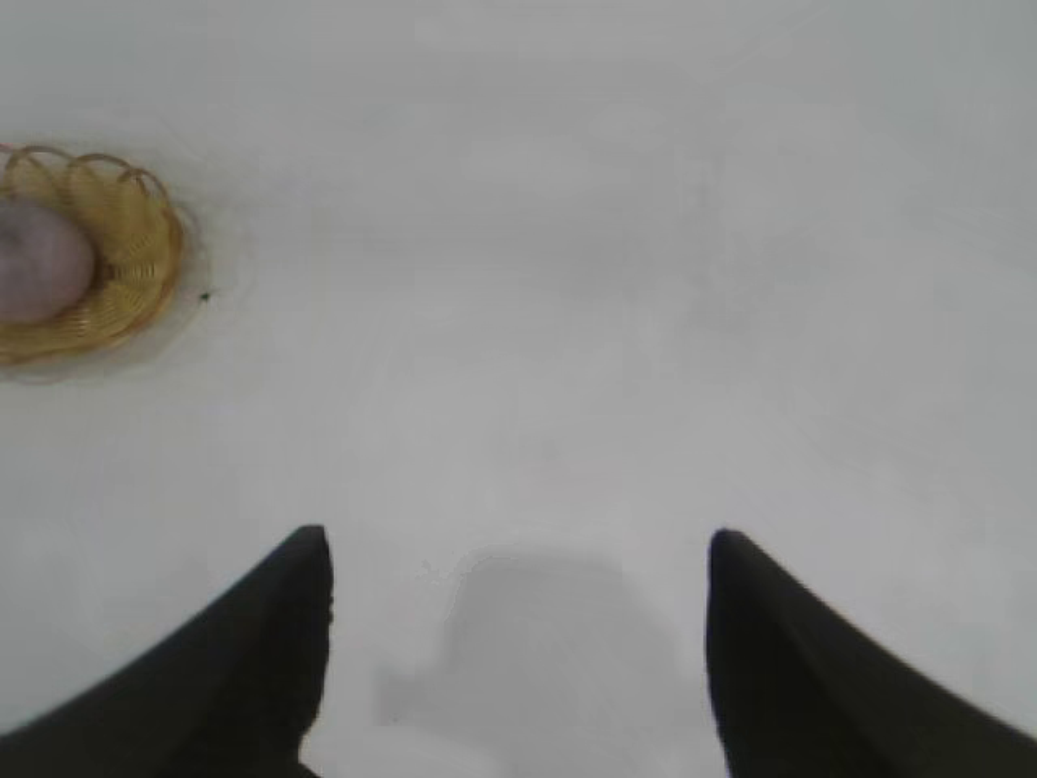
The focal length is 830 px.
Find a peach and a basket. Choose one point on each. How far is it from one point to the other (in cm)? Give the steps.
Peach: pixel (41, 261), depth: about 42.6 cm
Basket: pixel (136, 260), depth: about 45.4 cm
Offset across the image: about 3.6 cm
Depth offset = 45.4 - 42.6 = 2.8 cm
Total distance = sqrt(offset across the image^2 + depth offset^2) = sqrt(3.6^2 + 2.8^2) = 4.6 cm
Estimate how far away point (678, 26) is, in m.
0.511
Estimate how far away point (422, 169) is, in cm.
48.4
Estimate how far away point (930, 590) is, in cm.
42.1
